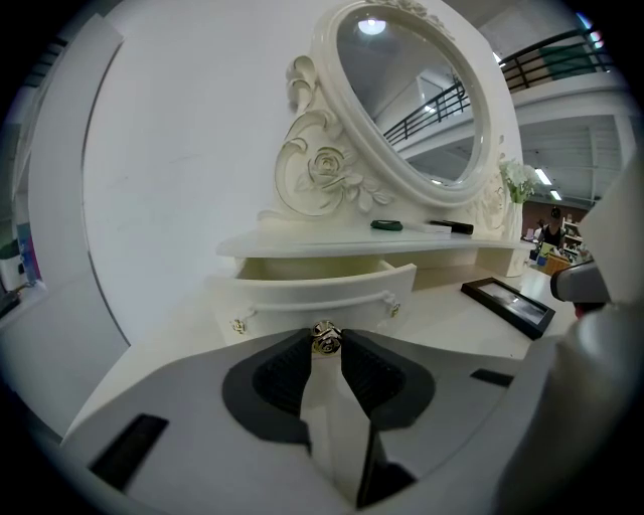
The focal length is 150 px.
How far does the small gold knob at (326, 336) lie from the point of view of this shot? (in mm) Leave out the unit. 100
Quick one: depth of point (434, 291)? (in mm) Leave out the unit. 218
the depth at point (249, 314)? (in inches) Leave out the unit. 4.1
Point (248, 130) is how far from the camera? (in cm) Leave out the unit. 20.9
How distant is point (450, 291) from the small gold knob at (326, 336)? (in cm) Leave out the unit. 24.2
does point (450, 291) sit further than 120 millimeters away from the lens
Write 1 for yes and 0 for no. 1
